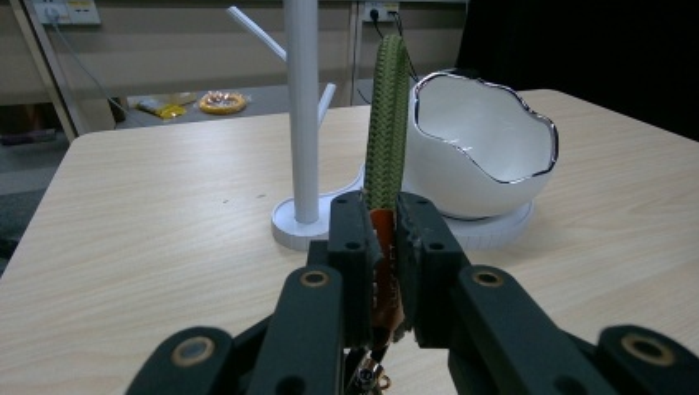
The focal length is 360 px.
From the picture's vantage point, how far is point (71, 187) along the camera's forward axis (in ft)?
1.10

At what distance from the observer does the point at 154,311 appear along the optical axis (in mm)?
229

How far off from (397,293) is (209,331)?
0.06m

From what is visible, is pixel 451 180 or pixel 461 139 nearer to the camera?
pixel 451 180

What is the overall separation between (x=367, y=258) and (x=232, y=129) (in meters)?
0.43

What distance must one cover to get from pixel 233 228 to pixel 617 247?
339 millimetres

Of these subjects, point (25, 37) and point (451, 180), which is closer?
point (451, 180)

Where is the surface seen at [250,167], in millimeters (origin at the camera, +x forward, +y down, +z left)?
(390, -32, 108)

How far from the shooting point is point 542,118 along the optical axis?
12.10 inches

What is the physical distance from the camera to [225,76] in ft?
4.80

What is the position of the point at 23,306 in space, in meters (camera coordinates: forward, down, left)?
(0.225, 0.069, 0.205)

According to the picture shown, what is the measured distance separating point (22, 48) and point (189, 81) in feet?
1.65

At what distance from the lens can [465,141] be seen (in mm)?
345

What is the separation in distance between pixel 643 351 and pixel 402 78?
0.345 feet

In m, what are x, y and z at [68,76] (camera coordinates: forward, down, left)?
(1.263, -0.428, 0.997)

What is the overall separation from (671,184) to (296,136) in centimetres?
45.6

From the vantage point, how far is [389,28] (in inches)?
63.21

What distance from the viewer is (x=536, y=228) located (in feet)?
1.09

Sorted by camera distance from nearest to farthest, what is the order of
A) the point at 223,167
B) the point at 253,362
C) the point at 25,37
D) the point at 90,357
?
the point at 253,362, the point at 90,357, the point at 223,167, the point at 25,37

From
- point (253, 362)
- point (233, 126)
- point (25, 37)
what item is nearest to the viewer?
point (253, 362)

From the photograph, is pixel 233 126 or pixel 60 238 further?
pixel 233 126

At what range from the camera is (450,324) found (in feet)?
0.26

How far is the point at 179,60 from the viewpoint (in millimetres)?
1364
